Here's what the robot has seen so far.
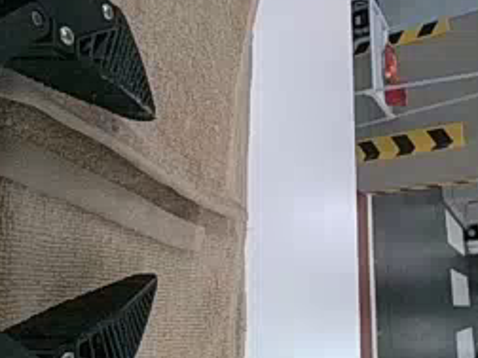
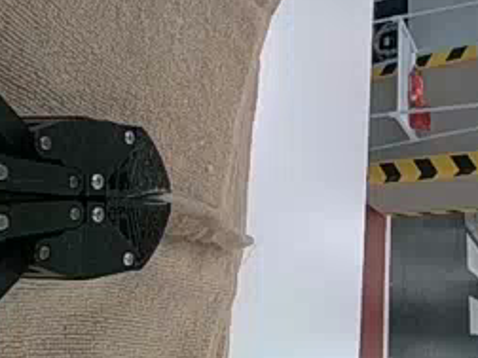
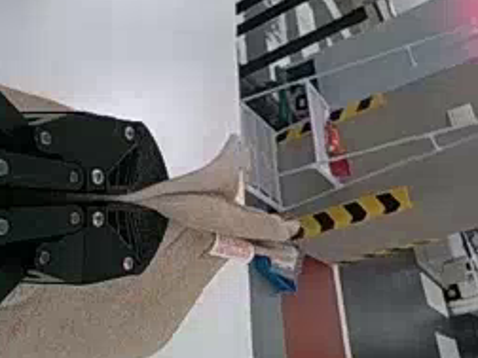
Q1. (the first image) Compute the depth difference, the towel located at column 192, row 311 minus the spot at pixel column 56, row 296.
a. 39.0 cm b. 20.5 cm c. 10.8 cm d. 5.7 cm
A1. d. 5.7 cm

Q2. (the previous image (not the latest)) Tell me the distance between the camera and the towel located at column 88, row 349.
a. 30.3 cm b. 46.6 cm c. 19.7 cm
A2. c. 19.7 cm

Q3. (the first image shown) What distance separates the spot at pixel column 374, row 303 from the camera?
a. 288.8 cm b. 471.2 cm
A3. a. 288.8 cm

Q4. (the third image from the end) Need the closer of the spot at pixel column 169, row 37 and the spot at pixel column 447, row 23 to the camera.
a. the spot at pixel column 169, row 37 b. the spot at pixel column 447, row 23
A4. a. the spot at pixel column 169, row 37

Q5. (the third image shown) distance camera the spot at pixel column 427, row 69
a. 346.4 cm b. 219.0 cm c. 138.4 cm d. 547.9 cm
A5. b. 219.0 cm

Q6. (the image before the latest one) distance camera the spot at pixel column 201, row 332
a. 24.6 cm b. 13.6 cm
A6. a. 24.6 cm

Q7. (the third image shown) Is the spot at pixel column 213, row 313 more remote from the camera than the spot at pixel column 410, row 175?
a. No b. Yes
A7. a. No

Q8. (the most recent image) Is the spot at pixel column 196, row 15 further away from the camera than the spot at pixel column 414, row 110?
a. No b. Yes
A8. a. No

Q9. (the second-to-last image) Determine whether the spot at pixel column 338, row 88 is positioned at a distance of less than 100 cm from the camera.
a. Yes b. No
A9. a. Yes

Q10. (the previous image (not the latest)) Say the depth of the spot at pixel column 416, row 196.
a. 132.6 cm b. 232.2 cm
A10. b. 232.2 cm

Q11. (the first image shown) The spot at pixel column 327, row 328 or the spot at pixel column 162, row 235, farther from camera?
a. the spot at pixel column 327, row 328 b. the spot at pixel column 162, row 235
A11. a. the spot at pixel column 327, row 328

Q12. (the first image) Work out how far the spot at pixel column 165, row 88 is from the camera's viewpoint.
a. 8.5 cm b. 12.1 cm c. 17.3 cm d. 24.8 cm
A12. d. 24.8 cm

